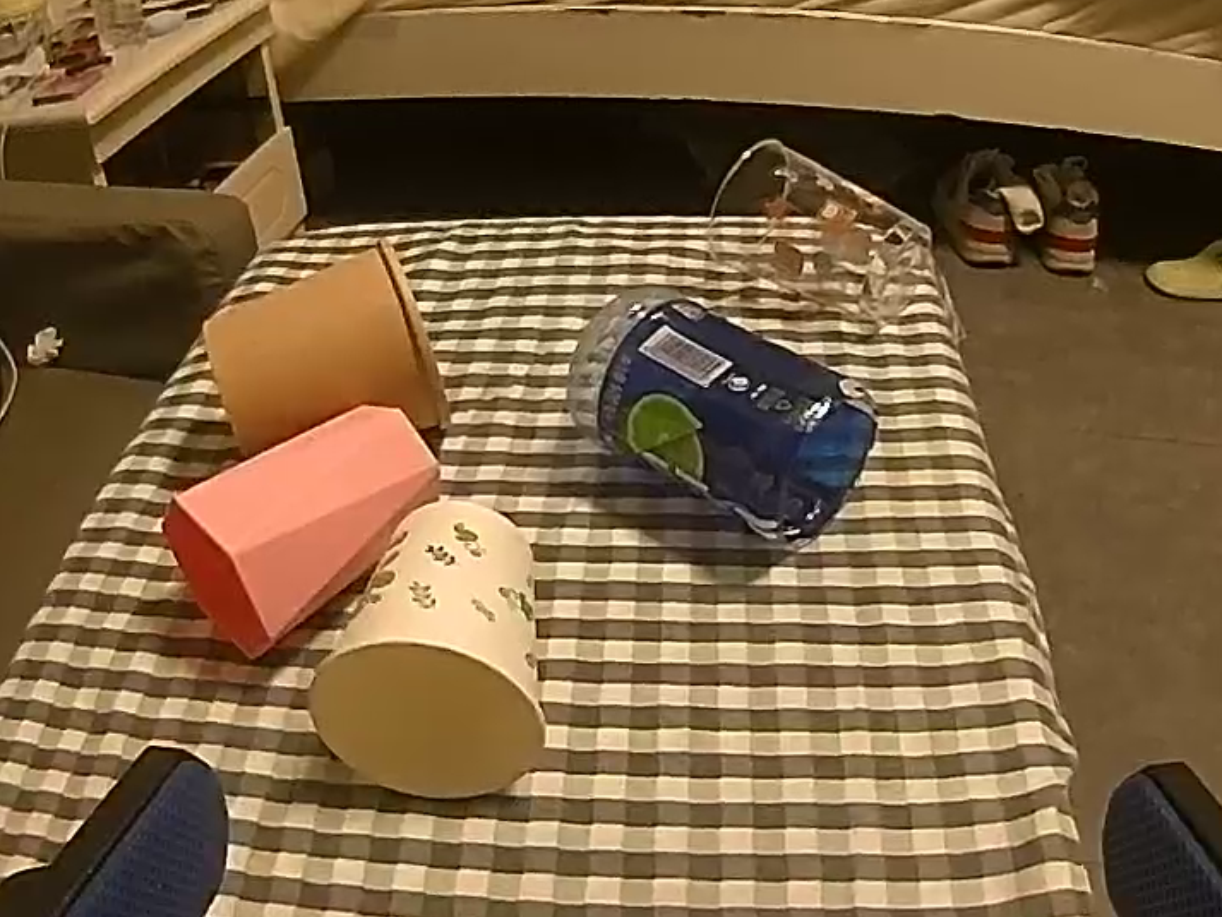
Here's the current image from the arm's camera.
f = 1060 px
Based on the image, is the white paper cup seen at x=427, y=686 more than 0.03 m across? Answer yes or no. Yes.
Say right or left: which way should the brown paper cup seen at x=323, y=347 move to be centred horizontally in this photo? Right.
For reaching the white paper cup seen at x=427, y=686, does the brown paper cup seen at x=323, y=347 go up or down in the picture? Down.
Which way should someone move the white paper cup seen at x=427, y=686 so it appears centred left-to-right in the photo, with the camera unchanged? Right.
